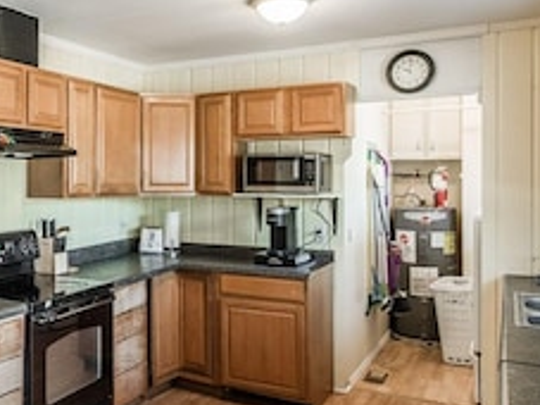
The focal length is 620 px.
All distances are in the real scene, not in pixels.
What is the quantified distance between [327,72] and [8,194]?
243 cm

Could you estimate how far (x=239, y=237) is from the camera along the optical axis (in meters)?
4.98

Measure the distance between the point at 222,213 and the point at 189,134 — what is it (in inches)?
28.5

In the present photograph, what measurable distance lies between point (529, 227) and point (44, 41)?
3.23 metres

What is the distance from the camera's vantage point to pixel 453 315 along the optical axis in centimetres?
573

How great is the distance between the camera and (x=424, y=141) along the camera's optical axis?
6.38 metres

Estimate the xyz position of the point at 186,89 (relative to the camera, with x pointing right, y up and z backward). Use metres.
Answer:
(-0.71, 0.93, -5.09)

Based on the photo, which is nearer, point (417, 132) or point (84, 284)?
point (84, 284)

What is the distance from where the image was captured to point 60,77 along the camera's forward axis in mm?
3516

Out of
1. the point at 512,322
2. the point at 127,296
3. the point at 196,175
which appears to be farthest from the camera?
the point at 196,175

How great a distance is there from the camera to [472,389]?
5.06 metres

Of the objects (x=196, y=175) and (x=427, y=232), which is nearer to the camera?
(x=196, y=175)

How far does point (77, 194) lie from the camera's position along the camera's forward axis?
3.82 m

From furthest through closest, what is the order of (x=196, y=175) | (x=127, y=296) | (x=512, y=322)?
1. (x=196, y=175)
2. (x=127, y=296)
3. (x=512, y=322)

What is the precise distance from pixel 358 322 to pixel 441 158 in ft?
6.54

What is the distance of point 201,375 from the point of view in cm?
442

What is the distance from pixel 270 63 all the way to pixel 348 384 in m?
2.42

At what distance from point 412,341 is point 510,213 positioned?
2336 millimetres

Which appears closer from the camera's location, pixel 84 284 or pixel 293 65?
pixel 84 284

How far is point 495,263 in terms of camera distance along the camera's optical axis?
173 inches

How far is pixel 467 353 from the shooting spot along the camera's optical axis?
573cm

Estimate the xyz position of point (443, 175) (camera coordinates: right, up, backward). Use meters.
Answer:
(1.50, 0.27, -6.54)

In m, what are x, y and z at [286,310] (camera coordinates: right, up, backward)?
(0.05, -0.69, -4.19)
